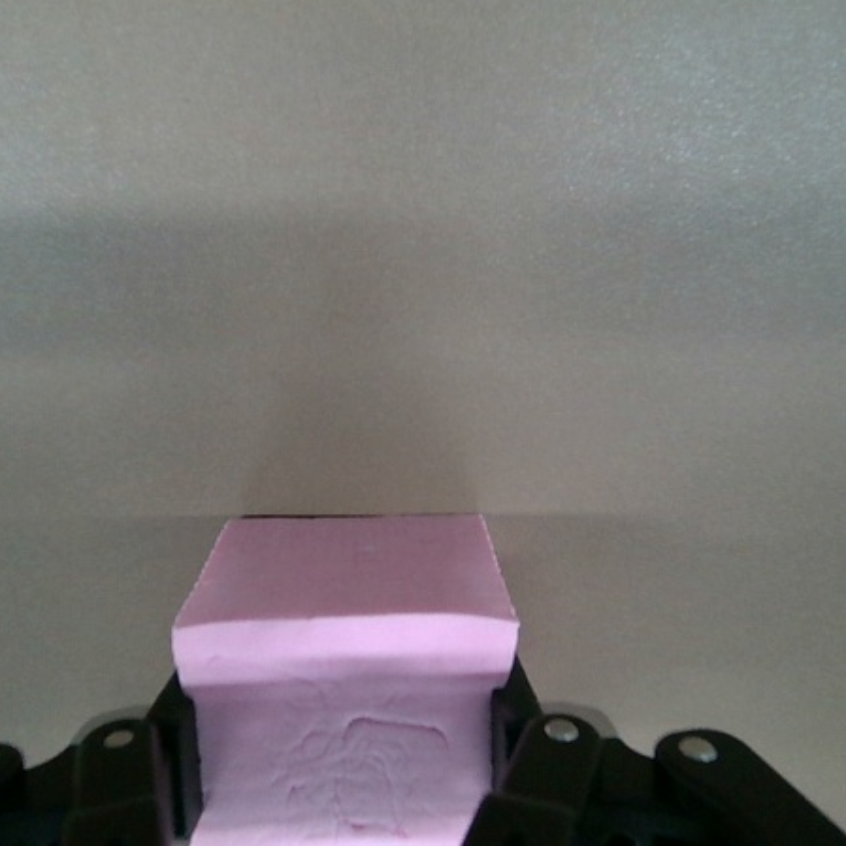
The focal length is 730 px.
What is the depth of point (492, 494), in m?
0.181
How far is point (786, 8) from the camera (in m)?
0.153
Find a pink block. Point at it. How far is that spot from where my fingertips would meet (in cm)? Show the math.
Where the fingertips would meet: pixel (354, 662), depth ≈ 16.4 cm
Pink block: pixel (345, 647), depth ≈ 12.6 cm
Ahead = object depth - fingertip depth = 12.6 - 16.4 = -3.8 cm
Right of the fingertips ≈ 0.1 cm
Down from the fingertips ≈ -1.6 cm
Straight-line distance = √(ahead² + right² + down²) = √((-3.8)² + 0.1² + (-1.6)²) = 4.1 cm
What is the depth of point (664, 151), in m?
0.160
